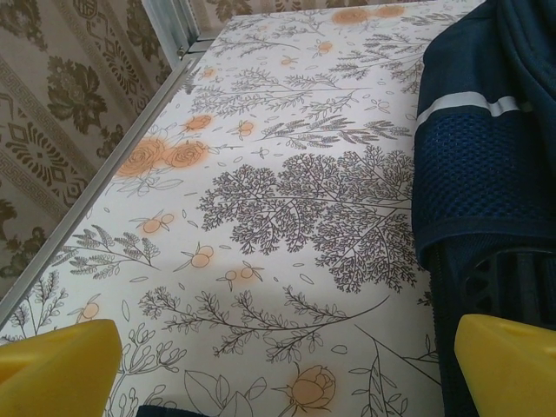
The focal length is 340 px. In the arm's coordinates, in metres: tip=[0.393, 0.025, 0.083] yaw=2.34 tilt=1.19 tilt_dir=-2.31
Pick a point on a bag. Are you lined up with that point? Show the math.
Bag: pixel (487, 174)
Where the gripper would land if lowered vertically: (311, 393)
Gap right in the image ≈ 0.082 m
Gap up in the image ≈ 0.066 m
Image right, in the arm's axes = (cos(yaw), sin(yaw)) = (cos(2.34), sin(2.34)) = (-0.696, 0.718)
Image up, in the arm's axes = (-sin(yaw), cos(yaw)) = (-0.718, -0.696)
Move = gap right × image right + gap up × image up = 0.082 × (-0.696, 0.718) + 0.066 × (-0.718, -0.696) = (-0.104, 0.013) m
New position = tip + move = (0.393, 0.025) + (-0.104, 0.013) = (0.289, 0.038) m
Length of the move = √((-0.104)² + 0.013²) = 0.105 m
Lined up (within 0.02 m)? 0.105 ≥ 0.02, so no
